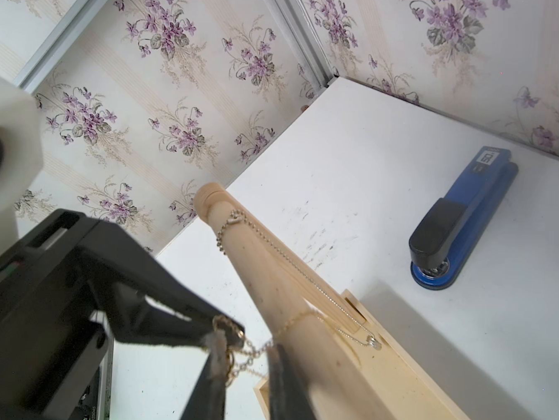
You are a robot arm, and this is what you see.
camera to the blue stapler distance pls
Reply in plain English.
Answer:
Around 10.4 in.
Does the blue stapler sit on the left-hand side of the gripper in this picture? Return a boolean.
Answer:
false
